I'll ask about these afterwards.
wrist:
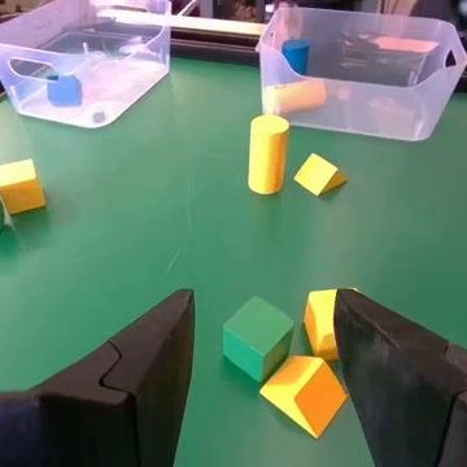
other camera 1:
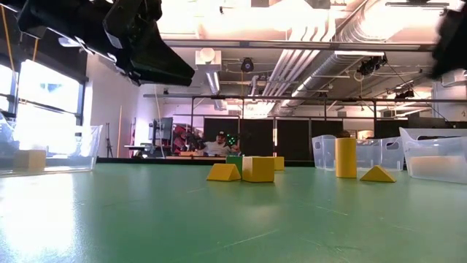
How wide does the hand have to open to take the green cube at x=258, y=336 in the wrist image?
approx. 3.9 centimeters
